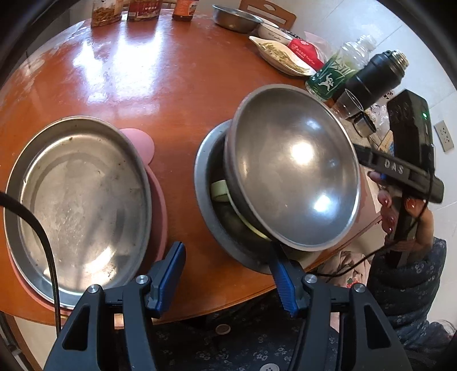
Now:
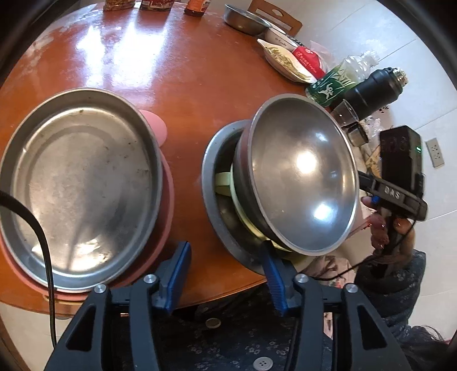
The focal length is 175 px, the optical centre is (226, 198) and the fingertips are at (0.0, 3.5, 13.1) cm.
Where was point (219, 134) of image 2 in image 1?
[207, 140]
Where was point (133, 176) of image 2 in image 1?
[126, 196]
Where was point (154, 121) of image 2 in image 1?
[139, 139]
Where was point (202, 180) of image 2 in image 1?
[196, 190]
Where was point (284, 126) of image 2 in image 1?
[274, 120]
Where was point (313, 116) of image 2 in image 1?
[303, 105]
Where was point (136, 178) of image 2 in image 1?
[129, 197]
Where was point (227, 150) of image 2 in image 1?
[218, 155]
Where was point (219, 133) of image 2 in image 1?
[207, 139]
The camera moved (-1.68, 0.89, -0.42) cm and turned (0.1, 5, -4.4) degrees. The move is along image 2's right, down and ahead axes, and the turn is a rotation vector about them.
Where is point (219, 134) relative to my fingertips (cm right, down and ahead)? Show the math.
Same point in image 1: (207, 140)
Lens distortion: small
Without the rotation = (207, 140) rotated by (-0.1, -5, 4.4) degrees = (196, 138)
Parallax in x = 196 − 219 = -23 px
Pixels from centre = 196 − 226 = -30 px
Depth = (focal length × move right − pixels from centre × move ahead) ÷ parallax = (175 × (-1.68) − (-30) × (-0.42)) ÷ (-23) = (-294 − 12.6) ÷ (-23) = -306.6 ÷ (-23) = 13.3 cm
Right of the camera ≈ -0.6 cm
Down from the camera ≈ -5.1 cm
From the fingertips = (right, down, depth) − fingertips = (-0.6, -5.1, 13.3) − (0.0, 3.5, 13.1) = (-0.6, -8.6, 0.2) cm
Between the fingers? no
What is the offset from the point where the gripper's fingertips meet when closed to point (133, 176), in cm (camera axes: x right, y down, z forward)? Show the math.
Same point in image 1: (126, 196)
Lens distortion: too large to triangulate
Depth by eye ≈ 11.1 cm
Right of the camera ≈ -6.6 cm
Down from the camera ≈ -1.6 cm
From the fingertips = (right, down, depth) − fingertips = (-6.6, -1.6, 11.1) − (0.0, 3.5, 13.1) = (-6.6, -5.1, -2.0) cm
Between the fingers? no
